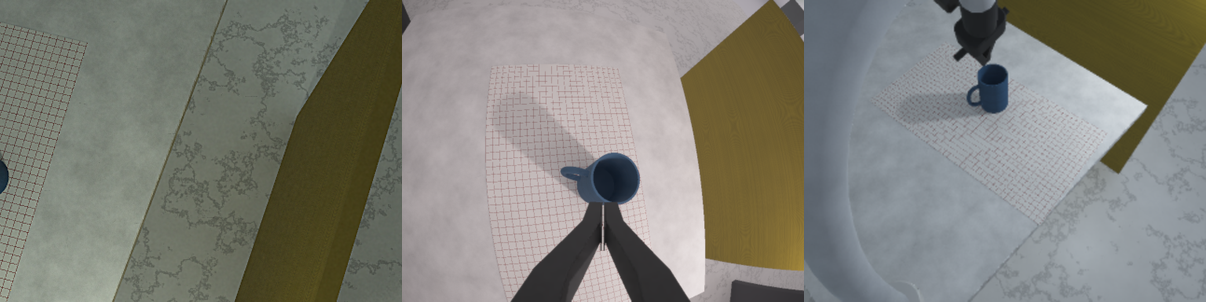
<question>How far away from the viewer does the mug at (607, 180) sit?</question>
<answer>roughly 14.3 in</answer>
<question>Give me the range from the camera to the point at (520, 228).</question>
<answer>roughly 11.7 in</answer>
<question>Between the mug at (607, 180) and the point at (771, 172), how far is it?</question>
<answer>roughly 18.9 in</answer>
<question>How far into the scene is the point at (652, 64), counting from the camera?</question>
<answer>roughly 19.3 in</answer>
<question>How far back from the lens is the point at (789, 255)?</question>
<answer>roughly 12.7 in</answer>
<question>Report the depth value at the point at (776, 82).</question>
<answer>roughly 15.7 in</answer>
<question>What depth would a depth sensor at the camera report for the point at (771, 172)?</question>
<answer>roughly 16.7 in</answer>
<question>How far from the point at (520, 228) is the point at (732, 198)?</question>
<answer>roughly 25.0 in</answer>
